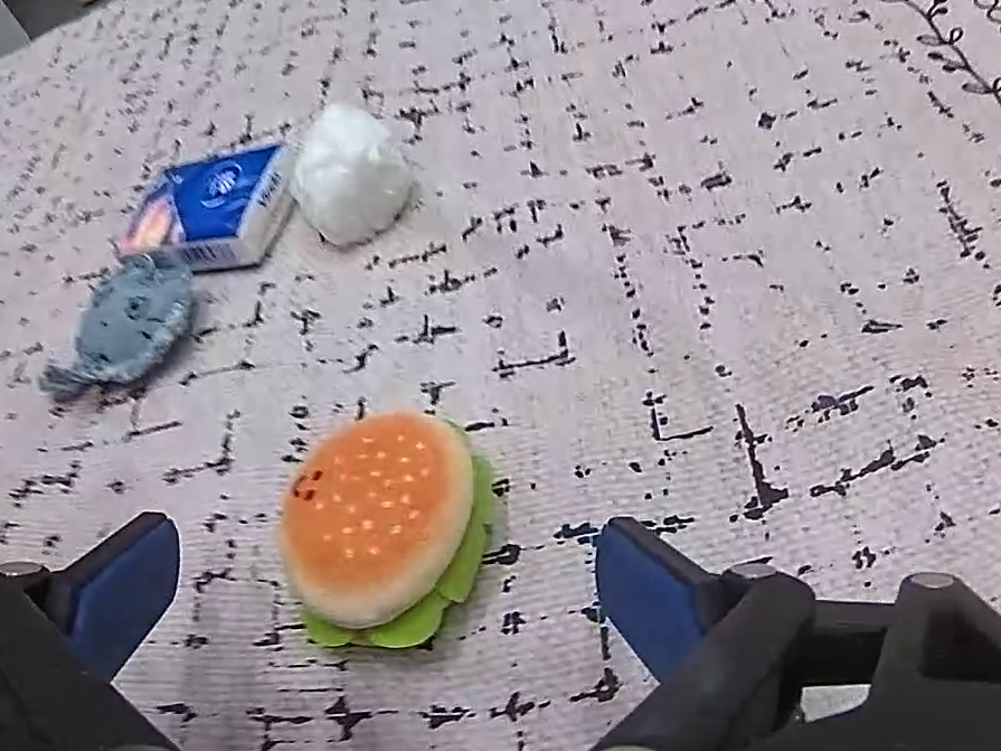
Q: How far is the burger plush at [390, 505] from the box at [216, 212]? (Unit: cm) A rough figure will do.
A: 17
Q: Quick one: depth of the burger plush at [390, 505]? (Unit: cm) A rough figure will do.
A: 20
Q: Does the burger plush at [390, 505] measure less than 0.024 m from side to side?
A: no
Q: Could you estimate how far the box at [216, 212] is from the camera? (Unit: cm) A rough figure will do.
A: 32
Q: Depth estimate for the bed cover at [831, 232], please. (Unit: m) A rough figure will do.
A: 0.23
